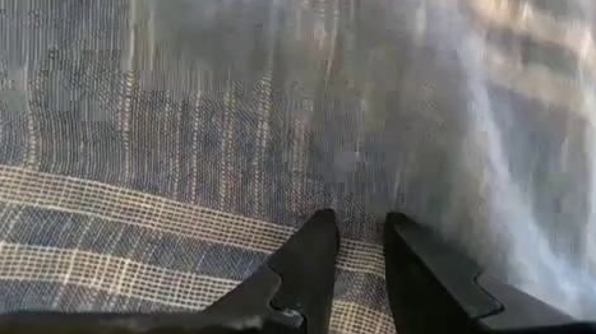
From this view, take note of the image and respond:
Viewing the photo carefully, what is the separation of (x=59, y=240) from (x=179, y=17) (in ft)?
0.192

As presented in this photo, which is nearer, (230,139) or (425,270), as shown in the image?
(425,270)

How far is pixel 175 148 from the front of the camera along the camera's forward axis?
10.0 cm

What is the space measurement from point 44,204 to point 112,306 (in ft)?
0.094

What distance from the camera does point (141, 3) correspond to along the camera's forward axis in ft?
0.311

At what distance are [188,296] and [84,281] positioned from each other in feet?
0.077

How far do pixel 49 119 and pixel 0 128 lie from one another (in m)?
0.011

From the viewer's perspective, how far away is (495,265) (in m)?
0.104

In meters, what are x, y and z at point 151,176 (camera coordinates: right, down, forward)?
(-0.035, 0.002, 0.100)

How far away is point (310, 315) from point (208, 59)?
0.210 ft

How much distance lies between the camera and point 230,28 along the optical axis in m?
0.098

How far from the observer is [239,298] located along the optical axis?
0.063 m

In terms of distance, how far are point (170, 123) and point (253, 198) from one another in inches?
1.07

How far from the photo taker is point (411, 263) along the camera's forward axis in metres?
0.080

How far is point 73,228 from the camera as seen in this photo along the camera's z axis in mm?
97

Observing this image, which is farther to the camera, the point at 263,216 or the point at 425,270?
the point at 263,216

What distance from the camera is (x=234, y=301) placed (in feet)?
0.204

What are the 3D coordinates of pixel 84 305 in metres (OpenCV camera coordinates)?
(-0.048, 0.031, 0.095)

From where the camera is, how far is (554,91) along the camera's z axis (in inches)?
4.40

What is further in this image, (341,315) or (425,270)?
(341,315)

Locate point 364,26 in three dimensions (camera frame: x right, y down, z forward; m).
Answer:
(0.016, -0.035, 0.101)
